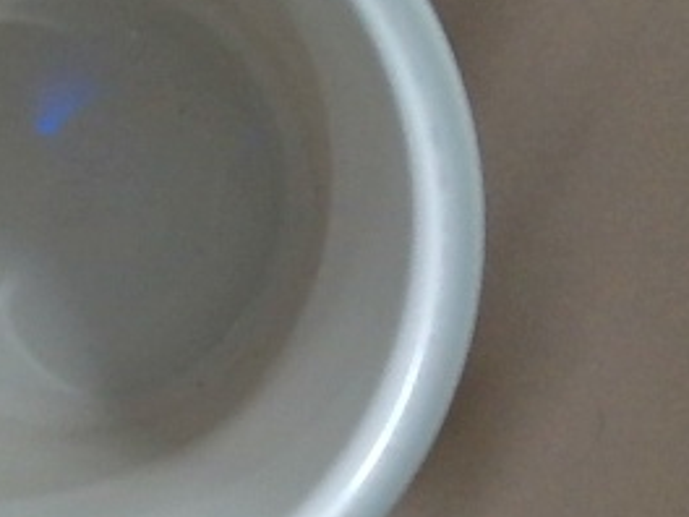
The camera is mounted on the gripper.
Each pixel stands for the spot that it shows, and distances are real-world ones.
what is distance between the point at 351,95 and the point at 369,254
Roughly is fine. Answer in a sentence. The Euclidean distance from the point at 351,95 to the point at 369,254 measures 0.02 metres.
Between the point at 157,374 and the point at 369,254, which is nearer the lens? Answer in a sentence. In the depth comparison of the point at 369,254 and the point at 157,374, the closer one is the point at 369,254.
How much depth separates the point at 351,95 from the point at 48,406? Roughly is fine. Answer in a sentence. Along the optical axis, the point at 48,406 is offset behind the point at 351,95 by 0.06 metres.
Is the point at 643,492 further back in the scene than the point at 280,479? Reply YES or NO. YES
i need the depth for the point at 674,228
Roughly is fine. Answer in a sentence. The depth of the point at 674,228 is 0.20 metres.
